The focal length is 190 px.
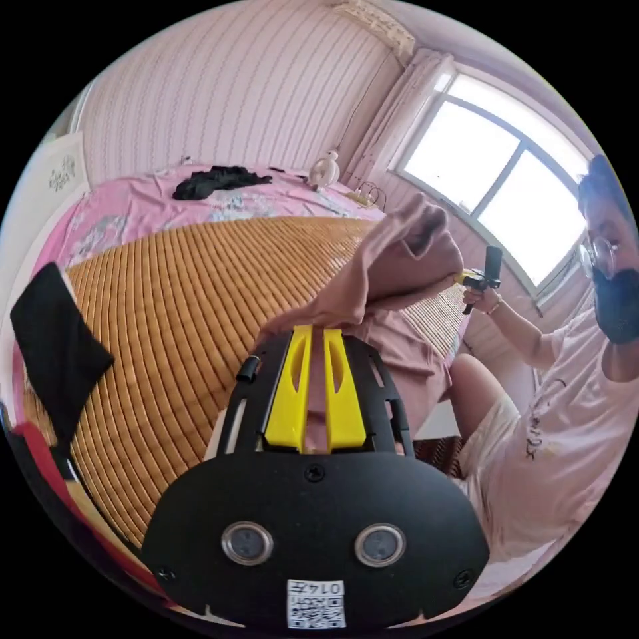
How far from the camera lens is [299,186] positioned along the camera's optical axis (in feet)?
4.16

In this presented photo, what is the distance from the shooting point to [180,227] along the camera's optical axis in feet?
1.79

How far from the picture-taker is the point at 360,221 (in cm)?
119.8

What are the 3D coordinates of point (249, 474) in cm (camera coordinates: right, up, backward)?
(-2.2, -4.5, -4.4)

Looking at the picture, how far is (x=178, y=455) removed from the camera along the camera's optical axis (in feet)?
0.73

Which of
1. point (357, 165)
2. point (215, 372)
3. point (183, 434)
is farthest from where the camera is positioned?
point (357, 165)

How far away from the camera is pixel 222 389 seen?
32.6 cm

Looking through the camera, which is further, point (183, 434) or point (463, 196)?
point (463, 196)

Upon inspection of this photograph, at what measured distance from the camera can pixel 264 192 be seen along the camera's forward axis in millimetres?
972

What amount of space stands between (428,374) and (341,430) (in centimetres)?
59.9

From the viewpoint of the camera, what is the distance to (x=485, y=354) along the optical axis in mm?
1848

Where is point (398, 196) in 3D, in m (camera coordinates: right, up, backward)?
(1.000, 1.670, -1.962)

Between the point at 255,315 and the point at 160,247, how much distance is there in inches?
17.56

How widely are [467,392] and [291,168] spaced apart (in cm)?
252.3

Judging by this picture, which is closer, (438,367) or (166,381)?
(166,381)

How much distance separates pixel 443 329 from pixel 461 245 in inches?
64.83

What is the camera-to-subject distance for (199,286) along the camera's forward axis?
437 millimetres

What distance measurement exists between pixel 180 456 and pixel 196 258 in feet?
1.75

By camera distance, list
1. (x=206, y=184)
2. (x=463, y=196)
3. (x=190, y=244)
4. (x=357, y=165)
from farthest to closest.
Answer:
(x=357, y=165) → (x=463, y=196) → (x=206, y=184) → (x=190, y=244)

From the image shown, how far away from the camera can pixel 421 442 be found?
606 millimetres

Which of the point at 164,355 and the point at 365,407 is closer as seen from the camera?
the point at 365,407

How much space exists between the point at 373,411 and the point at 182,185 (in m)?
1.27

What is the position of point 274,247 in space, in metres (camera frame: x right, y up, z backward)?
(-0.172, 0.291, -0.650)
